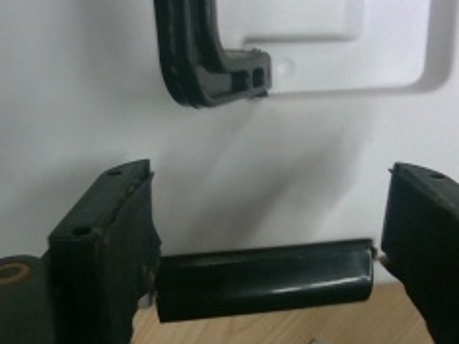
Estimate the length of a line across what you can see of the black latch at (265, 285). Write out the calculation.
True span: about 2.0 cm
Edge pixels: (262, 247), (268, 311)
Span in pixels = sqrt((268 - 262)^2 + (311 - 247)^2) = 64 px
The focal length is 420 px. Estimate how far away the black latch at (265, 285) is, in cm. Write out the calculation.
Depth = focal length * true span / span in pixels = 420 * 2.0 / 64 = 13.1 cm
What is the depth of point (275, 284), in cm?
12.9
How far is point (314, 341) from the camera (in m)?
0.168
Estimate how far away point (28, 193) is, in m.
0.117
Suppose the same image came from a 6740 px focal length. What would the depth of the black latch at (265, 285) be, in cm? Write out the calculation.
Depth = focal length * true span / span in pixels = 6740 * 2.0 / 64 = 210.6 cm
